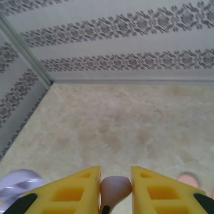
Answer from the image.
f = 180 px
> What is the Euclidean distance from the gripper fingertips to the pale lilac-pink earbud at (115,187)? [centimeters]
Approx. 0.8 centimeters.
